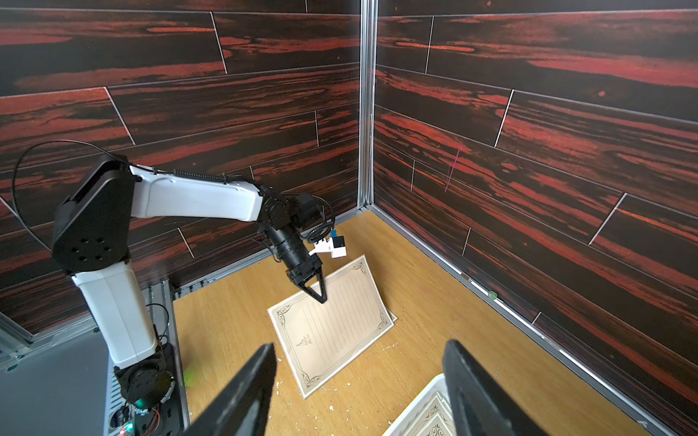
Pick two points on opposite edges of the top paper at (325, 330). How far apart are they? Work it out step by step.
Physical size ≈ 25.3 cm
Endpoints: (285, 354), (381, 299)
Size in pixels = √((381 - 285)² + (354 - 299)²) = 111 px
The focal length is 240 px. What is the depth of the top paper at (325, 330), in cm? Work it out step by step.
Distance from the camera = focal length · physical size / size in pixels = 240 · 25.3 / 111 = 54.7 cm
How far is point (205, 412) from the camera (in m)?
0.062
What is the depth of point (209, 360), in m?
0.562
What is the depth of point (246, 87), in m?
0.617
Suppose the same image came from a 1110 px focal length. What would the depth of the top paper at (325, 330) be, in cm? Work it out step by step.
Distance from the camera = focal length · physical size / size in pixels = 1110 · 25.3 / 111 = 253.0 cm
